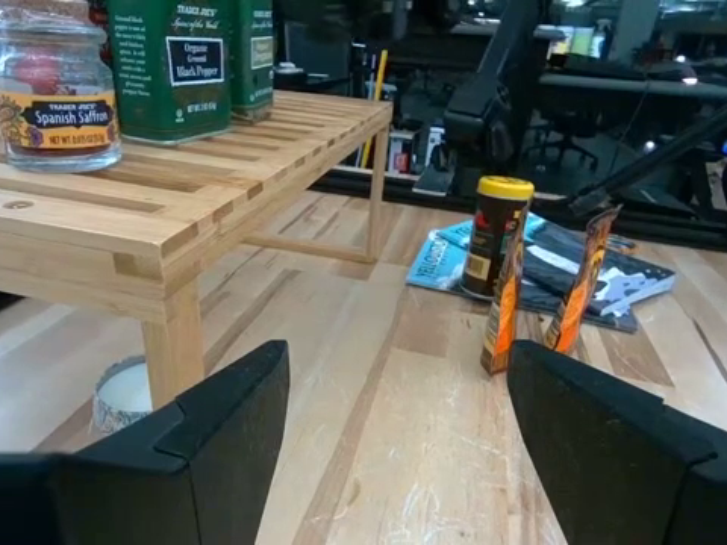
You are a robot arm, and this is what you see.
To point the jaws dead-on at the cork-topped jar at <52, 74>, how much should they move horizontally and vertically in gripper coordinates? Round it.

0.11 m to the left, 0.06 m up.

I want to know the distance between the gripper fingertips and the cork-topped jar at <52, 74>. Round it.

About 0.16 m.

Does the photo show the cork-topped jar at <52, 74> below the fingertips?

No.

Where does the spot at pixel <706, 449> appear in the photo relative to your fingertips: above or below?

Below.

